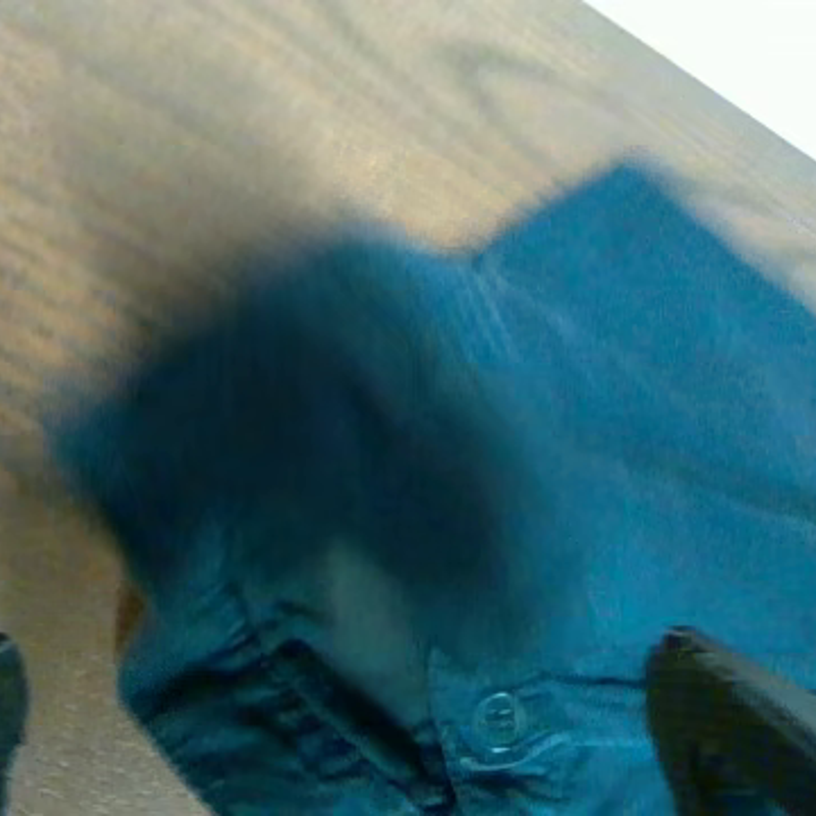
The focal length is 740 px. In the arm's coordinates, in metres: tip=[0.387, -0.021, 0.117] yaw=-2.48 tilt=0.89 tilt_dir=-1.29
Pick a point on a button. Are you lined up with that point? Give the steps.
Button: pixel (502, 721)
Spot straight below the gripper: (140, 675)
Error right in the picture: about 0.122 m
Error up in the picture: about -0.014 m
Picture right, in the arm's axes = (cos(yaw), sin(yaw)) = (cos(-2.48), sin(-2.48)) = (-0.789, -0.614)
Picture up, in the arm's axes = (-sin(yaw), cos(yaw)) = (0.614, -0.789)
Move = error right * picture right + error up * picture up = 0.122 * (-0.789, -0.614) + (-0.014) * (0.614, -0.789) = (-0.105, -0.064) m
New position = tip + move = (0.387, -0.021) + (-0.105, -0.064) = (0.282, -0.085) m
Length of the move = sqrt((-0.105)^2 + (-0.064)^2) = 0.123 m
Lined up (within 0.02 m)? 0.123 >= 0.02, so no
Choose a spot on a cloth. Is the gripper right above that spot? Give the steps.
Cloth: pixel (531, 449)
Spot straight below the gripper: (140, 675)
Error right in the picture: about 0.142 m
Error up in the picture: about 0.085 m
Picture right, in the arm's axes = (cos(yaw), sin(yaw)) = (cos(-2.48), sin(-2.48)) = (-0.789, -0.614)
Picture up, in the arm's axes = (-sin(yaw), cos(yaw)) = (0.614, -0.789)
Move = error right * picture right + error up * picture up = 0.142 * (-0.789, -0.614) + 0.085 * (0.614, -0.789) = (-0.060, -0.154) m
New position = tip + move = (0.387, -0.021) + (-0.060, -0.154) = (0.327, -0.175) m
Length of the move = sqrt((-0.060)^2 + (-0.154)^2) = 0.165 m
Lined up (within 0.02 m)? 0.165 >= 0.02, so no
